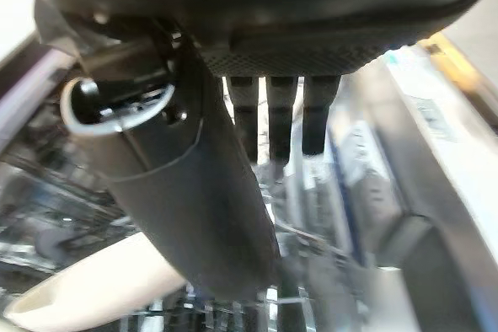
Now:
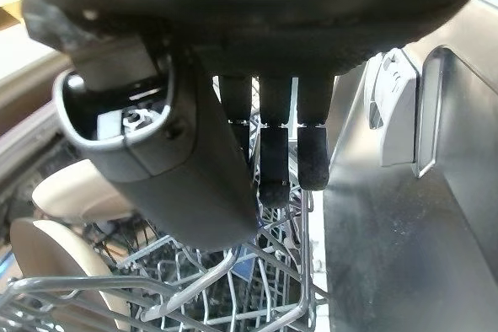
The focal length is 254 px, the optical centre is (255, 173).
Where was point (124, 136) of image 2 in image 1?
moved
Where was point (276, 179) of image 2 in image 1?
moved
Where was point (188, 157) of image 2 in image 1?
on the gripper
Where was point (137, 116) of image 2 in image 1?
moved
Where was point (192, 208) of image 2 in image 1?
on the gripper
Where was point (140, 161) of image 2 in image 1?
on the gripper
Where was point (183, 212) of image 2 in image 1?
on the gripper
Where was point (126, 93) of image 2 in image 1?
on the gripper
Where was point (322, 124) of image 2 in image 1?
moved
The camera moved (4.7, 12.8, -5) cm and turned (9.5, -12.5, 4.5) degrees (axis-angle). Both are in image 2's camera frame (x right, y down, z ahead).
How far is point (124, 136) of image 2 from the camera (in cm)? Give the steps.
Same point in image 1: it moved, so can't triangulate
Estimated depth ≈ 5.5 cm
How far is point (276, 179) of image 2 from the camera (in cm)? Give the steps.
Same point in image 1: it moved, so can't triangulate
Estimated depth ≈ 12.3 cm
